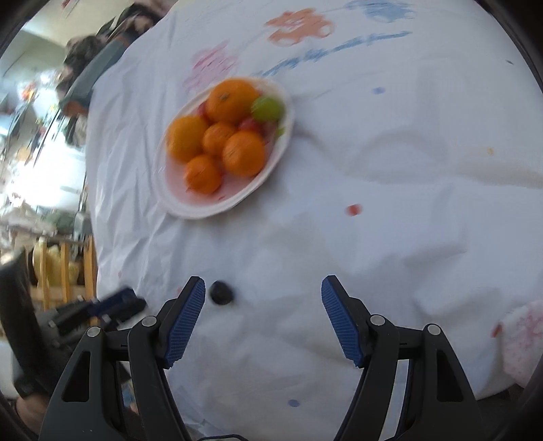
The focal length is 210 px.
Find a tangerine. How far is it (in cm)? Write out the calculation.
Location: (202, 176)
Opposite edges: (186, 185), (218, 165)
Size in the image = √((218 − 186)² + (185 − 165)²) = 38 px
Physical size ≈ 4.0 cm
Depth = focal length × physical size / size in the image = 210 × 4.0 / 38 = 22.1 cm
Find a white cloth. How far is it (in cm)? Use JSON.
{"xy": [419, 104], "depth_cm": 13.5}
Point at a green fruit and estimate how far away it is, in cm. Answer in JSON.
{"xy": [266, 109], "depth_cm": 18.3}
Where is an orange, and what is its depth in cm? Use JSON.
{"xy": [244, 153], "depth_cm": 18.1}
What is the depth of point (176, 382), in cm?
18.5
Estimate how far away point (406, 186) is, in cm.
14.0
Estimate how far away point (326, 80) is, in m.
0.187
